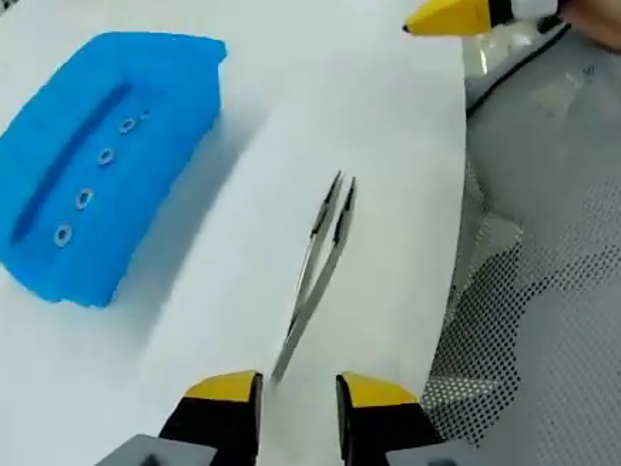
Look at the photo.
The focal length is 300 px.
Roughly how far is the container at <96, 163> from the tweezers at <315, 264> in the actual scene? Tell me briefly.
They're about 15.8cm apart.
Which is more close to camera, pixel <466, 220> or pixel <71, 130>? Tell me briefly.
The closer one is pixel <71, 130>.
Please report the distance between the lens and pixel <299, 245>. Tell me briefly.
I'd estimate 16.0cm.
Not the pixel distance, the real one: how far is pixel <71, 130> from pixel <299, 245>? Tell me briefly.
I'd say 18.7cm.
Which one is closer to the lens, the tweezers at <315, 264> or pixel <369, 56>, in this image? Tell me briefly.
The tweezers at <315, 264> is closer.
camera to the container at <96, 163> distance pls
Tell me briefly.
Close to 15.9cm.
